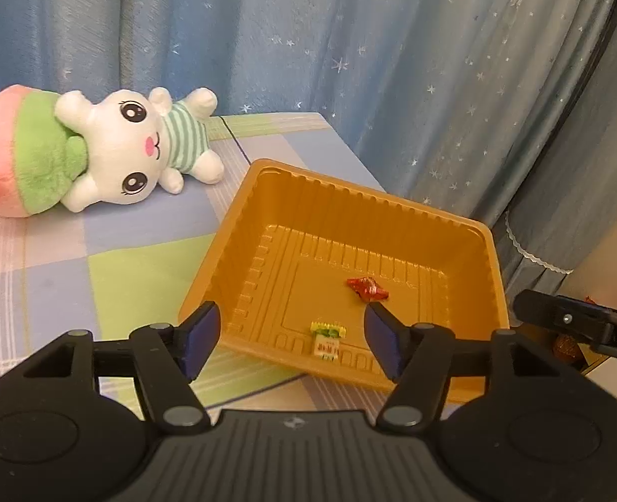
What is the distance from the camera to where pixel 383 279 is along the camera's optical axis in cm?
39.8

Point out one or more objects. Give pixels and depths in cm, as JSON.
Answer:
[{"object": "yellow-green wrapped candy", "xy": [327, 341], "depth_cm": 32.0}, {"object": "red wrapped candy", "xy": [367, 289], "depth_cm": 36.5}, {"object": "white plush rabbit", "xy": [130, 151], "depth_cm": 33.6}, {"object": "orange plastic tray", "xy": [479, 234], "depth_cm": 38.6}]

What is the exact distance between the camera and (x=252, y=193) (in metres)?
0.356

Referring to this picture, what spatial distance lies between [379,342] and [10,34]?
0.658 meters

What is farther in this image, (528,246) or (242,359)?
(528,246)

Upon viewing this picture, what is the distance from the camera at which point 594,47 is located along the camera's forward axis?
760 millimetres

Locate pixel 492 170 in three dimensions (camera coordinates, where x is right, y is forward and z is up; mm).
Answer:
(621, 1133, 257)

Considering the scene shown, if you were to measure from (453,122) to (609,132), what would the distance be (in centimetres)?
50.4

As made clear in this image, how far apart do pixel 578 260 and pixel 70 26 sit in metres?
1.563

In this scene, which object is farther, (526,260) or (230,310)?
(526,260)

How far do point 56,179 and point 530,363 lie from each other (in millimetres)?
386

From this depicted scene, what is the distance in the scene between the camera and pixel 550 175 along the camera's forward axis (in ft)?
3.346

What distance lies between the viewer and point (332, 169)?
518mm

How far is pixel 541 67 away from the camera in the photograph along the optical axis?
848 mm

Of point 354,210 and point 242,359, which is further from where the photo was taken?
point 354,210

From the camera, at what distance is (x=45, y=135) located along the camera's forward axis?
28.3cm

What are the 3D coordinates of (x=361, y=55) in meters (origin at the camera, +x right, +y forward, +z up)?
(0.115, 0.699, 0.403)

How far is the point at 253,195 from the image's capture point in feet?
1.170
